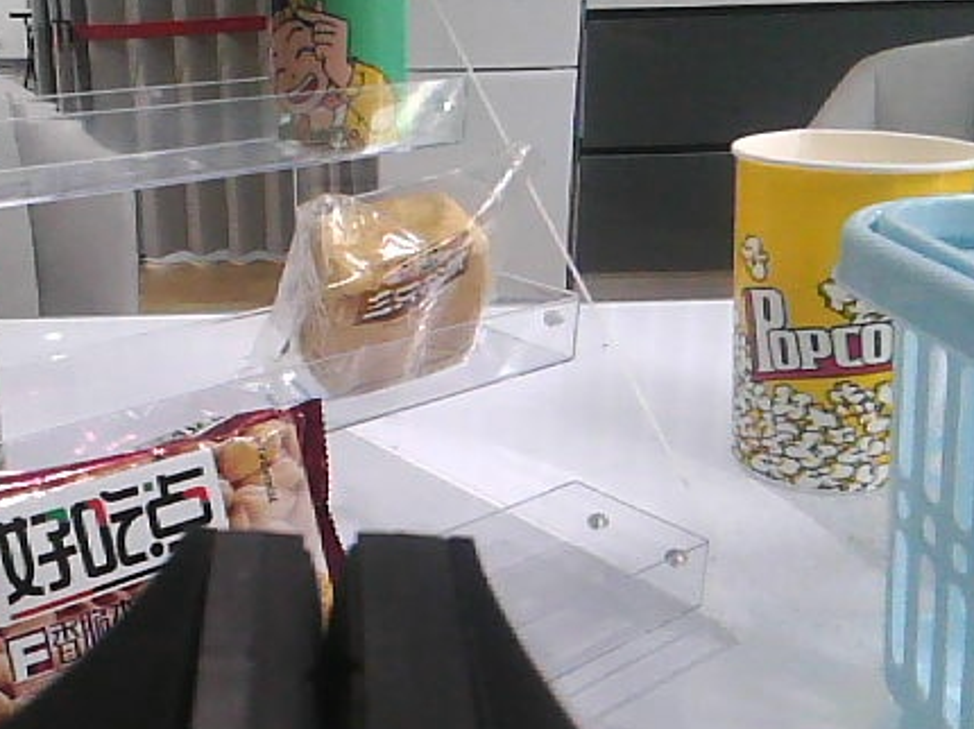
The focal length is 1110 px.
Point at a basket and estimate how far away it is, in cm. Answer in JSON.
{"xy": [959, 268], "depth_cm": 31.5}
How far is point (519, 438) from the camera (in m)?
0.672
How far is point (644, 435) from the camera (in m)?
0.670
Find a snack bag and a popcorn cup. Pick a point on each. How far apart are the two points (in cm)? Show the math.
Snack bag: pixel (386, 284), depth ≈ 41.9 cm
Popcorn cup: pixel (814, 352), depth ≈ 56.3 cm
Gap across the image ≈ 22.4 cm
Depth gap = 56.3 − 41.9 = 14.4 cm
Total distance = √(gap across the image² + depth gap²) = √(22.4² + 14.4²) = 26.6 cm
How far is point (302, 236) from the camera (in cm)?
44.2
